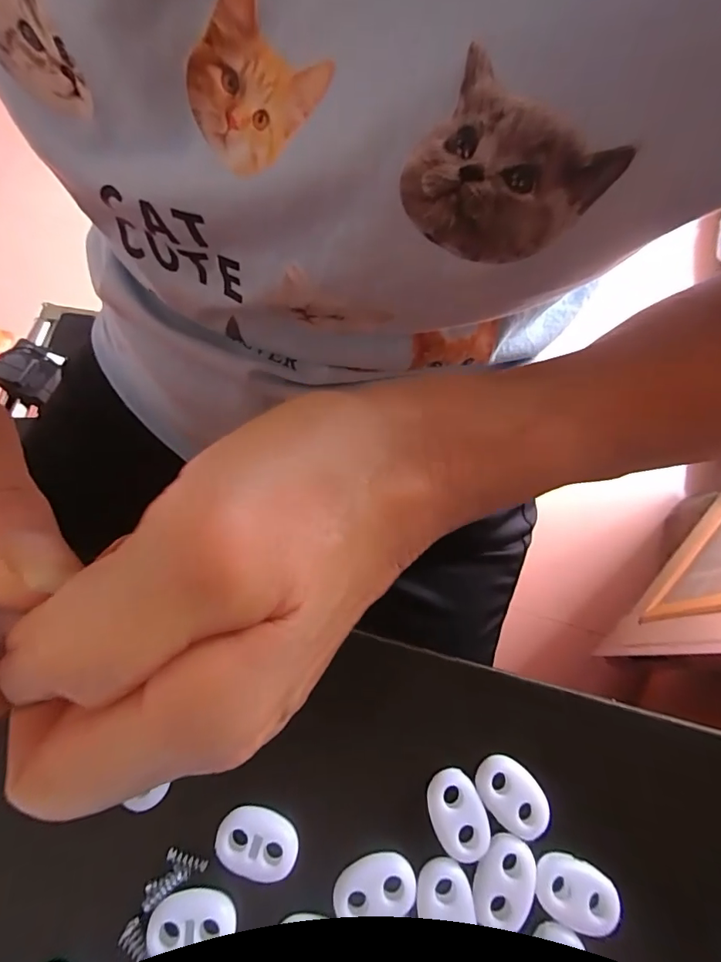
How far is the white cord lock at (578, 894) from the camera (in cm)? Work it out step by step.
Opposite edges: (536, 871), (619, 921)
Physical span ≈ 2.7 cm
Apparent span = √((619 - 536)² + (921 - 871)²) = 97 px
Focal length ≈ 470 px
Depth = focal length · physical span / apparent span = 470 · 2.7 / 97 = 13.1 cm
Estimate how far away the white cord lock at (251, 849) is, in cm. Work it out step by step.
Opposite edges: (214, 844), (299, 844)
Physical span ≈ 2.4 cm
Apparent span = 299 - 214 = 85 px
Depth = focal length · physical span / apparent span = 470 · 2.4 / 85 = 13.3 cm
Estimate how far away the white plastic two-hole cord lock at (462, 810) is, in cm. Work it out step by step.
Opposite edges: (437, 773), (478, 860)
Physical span ≈ 2.8 cm
Apparent span = √((478 - 437)² + (860 - 773)²) = 96 px
Depth = focal length · physical span / apparent span = 470 · 2.8 / 96 = 13.7 cm
